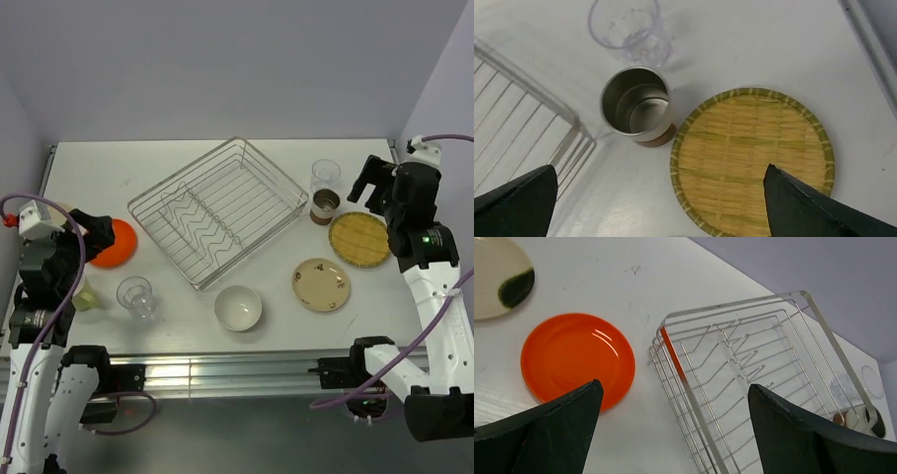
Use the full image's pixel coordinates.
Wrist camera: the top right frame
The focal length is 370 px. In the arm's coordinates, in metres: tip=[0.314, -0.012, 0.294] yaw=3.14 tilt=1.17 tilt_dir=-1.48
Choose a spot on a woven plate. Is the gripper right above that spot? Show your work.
Woven plate: at (752, 165)
Going straight down, the gripper lands at: (721, 214)
Offset right in the image: about 0.037 m
Offset up in the image: about 0.055 m
Image right, in the arm's axes = (cos(yaw), sin(yaw)) = (cos(3.14), sin(3.14)) = (-1.000, 0.002)
Image up, in the arm's axes = (-sin(yaw), cos(yaw)) = (-0.002, -1.000)
Move = offset right * image right + offset up * image up = 0.037 * (-1.000, 0.002) + 0.055 * (-0.002, -1.000) = (-0.037, -0.055) m
New position = tip + move = (0.314, -0.012) + (-0.037, -0.055) = (0.277, -0.067) m
Distance to move = sqrt((-0.037)^2 + (-0.055)^2) = 0.066 m
Lined up (within 0.02 m)? 0.066 >= 0.02, so no
